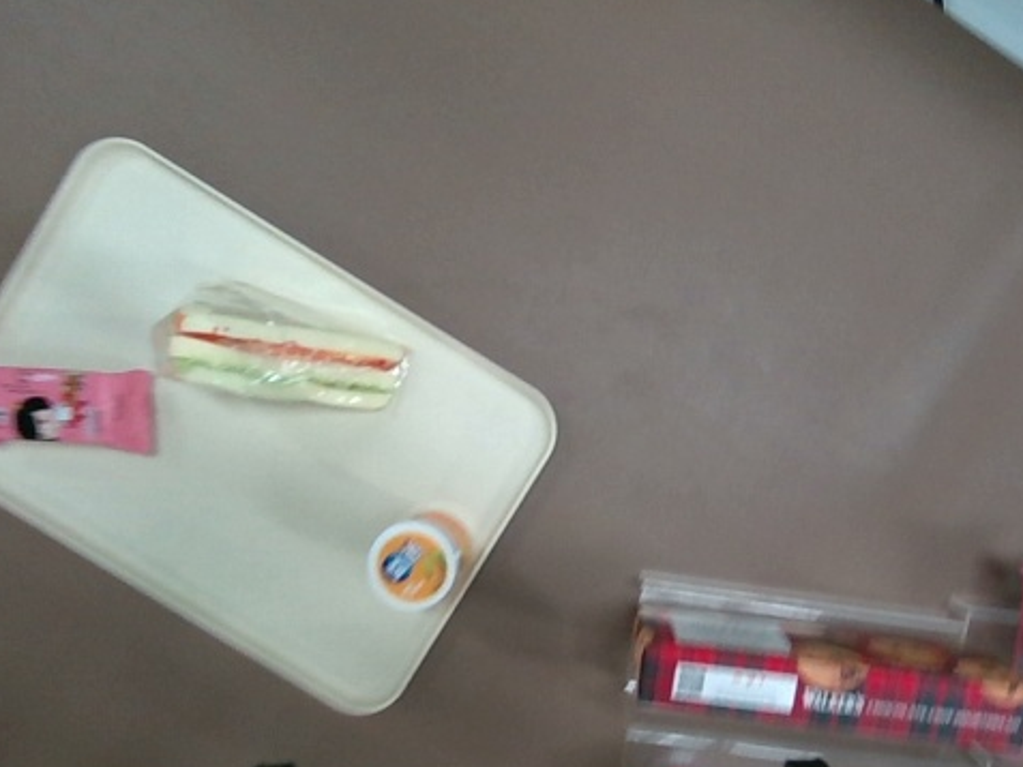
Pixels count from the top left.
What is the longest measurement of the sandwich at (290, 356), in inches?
Estimated 6 inches.

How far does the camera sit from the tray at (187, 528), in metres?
0.59 metres or so.

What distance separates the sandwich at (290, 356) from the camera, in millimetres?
It's roughly 540 millimetres from the lens.

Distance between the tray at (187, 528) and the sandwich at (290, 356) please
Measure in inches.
I get 6 inches.

